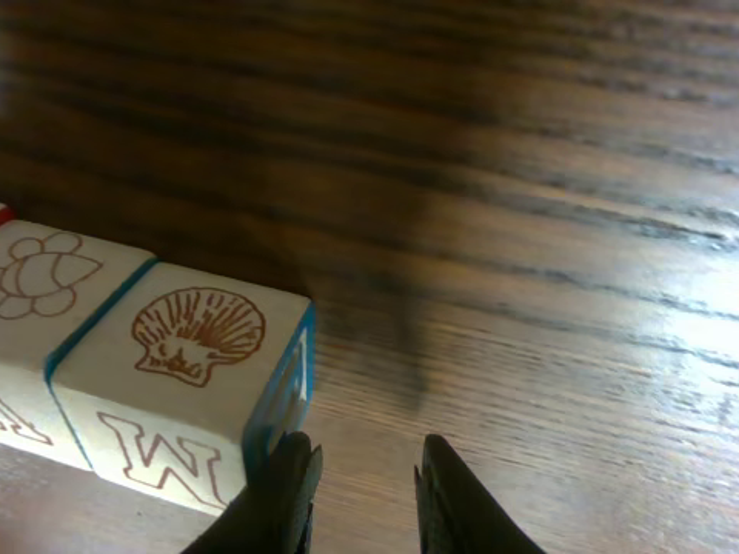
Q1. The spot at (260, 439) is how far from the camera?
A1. Maybe 7.8 cm.

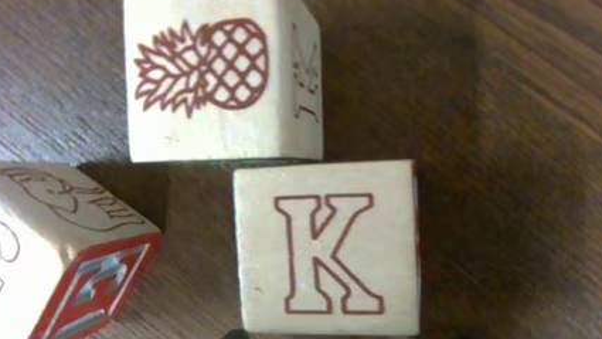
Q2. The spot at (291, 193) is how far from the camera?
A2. Maybe 8.0 cm.

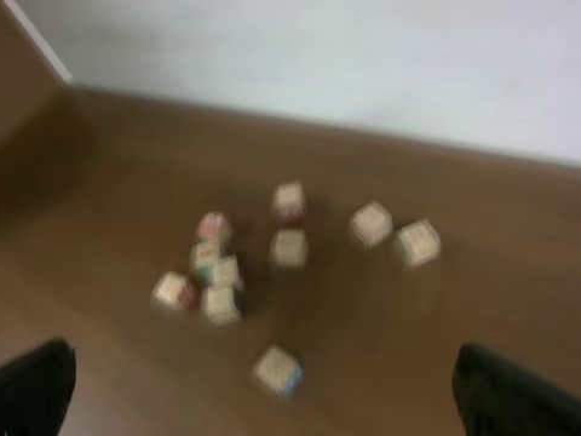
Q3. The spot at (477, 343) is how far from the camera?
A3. Maybe 39.4 cm.

